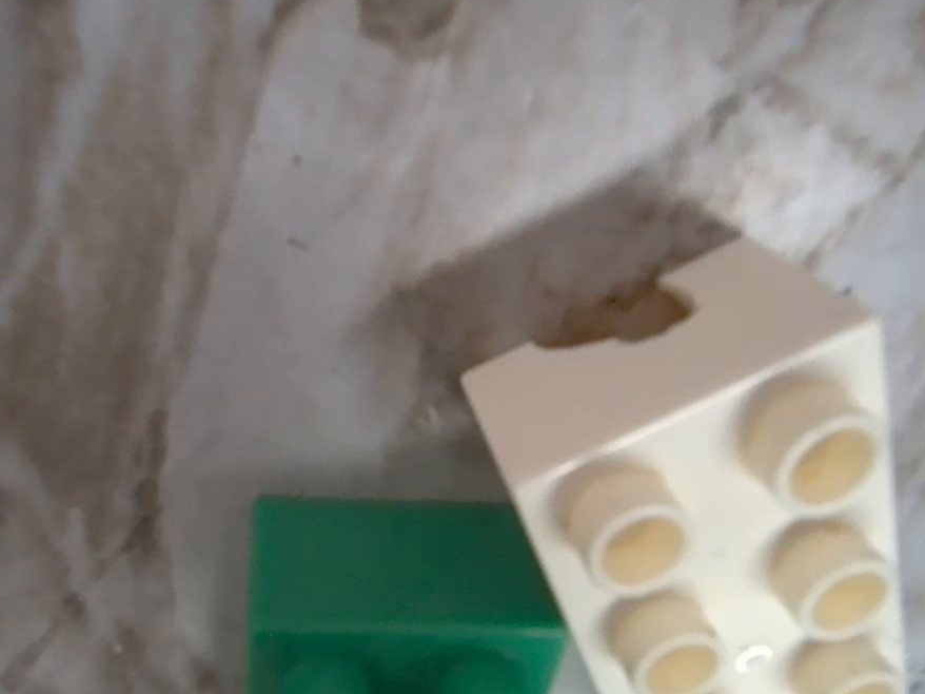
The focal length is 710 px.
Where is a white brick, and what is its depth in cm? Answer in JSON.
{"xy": [726, 585], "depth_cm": 6.8}
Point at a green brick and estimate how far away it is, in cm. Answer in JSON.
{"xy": [378, 628], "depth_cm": 6.9}
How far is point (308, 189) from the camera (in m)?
0.07
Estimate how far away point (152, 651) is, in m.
0.09
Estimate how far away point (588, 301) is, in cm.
7.4
